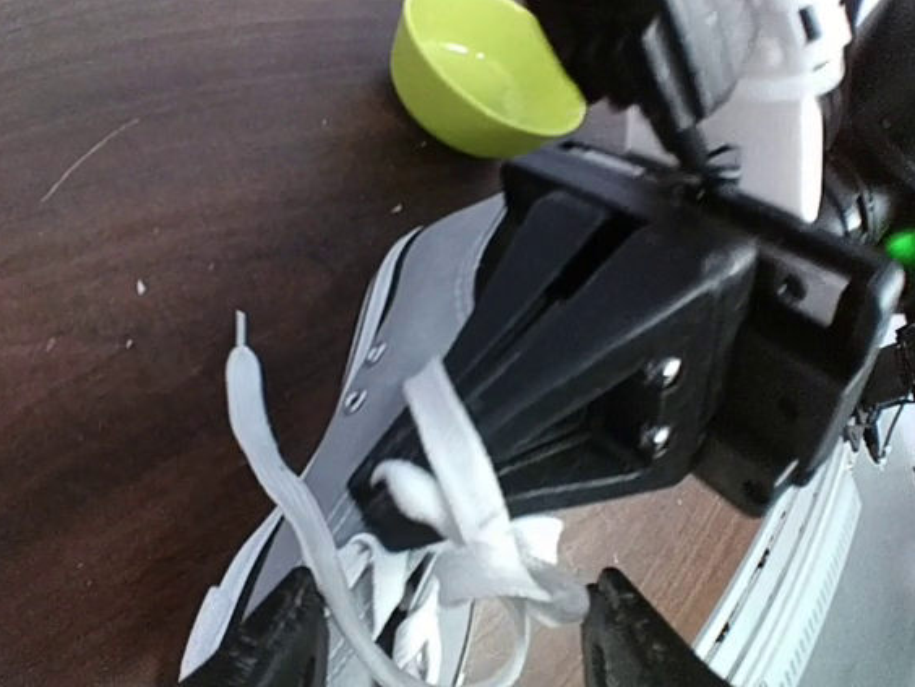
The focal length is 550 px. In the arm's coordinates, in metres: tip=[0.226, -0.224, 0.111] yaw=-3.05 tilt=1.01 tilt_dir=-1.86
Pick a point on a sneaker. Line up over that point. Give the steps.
Sneaker: at (398, 606)
Spot straight below the gripper: (360, 588)
Gap right in the picture ≈ 0.013 m
Gap up in the picture ≈ -0.005 m
Picture right, in the arm's axes = (cos(yaw), sin(yaw)) = (cos(-3.05), sin(-3.05)) = (-0.996, -0.091)
Picture up, in the arm's axes = (-sin(yaw), cos(yaw)) = (0.091, -0.996)
Move = gap right × picture right + gap up × picture up = 0.013 × (-0.996, -0.091) + (-0.005) × (0.091, -0.996) = (-0.013, 0.004) m
Target = tip + move = (0.226, -0.224) + (-0.013, 0.004) = (0.213, -0.220) m
Distance to move = √((-0.013)² + 0.004²) = 0.014 m
Lined up before moving (within 0.02 m)? 0.014 < 0.02, so yes
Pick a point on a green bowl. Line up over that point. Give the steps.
Green bowl: at (481, 78)
Spot straight below the gripper: (360, 588)
Gap right in the picture ≈ 0.061 m
Gap up in the picture ≈ 0.267 m
Picture right, in the arm's axes = (cos(yaw), sin(yaw)) = (cos(-3.05), sin(-3.05)) = (-0.996, -0.091)
Picture up, in the arm's axes = (-sin(yaw), cos(yaw)) = (0.091, -0.996)
Move = gap right × picture right + gap up × picture up = 0.061 × (-0.996, -0.091) + 0.267 × (0.091, -0.996) = (-0.036, -0.271) m
Target = tip + move = (0.226, -0.224) + (-0.036, -0.271) = (0.190, -0.495) m
Distance to move = √((-0.036)² + (-0.271)²) = 0.273 m
Lined up before moving (within 0.02 m)? 0.273 ≥ 0.02, so no
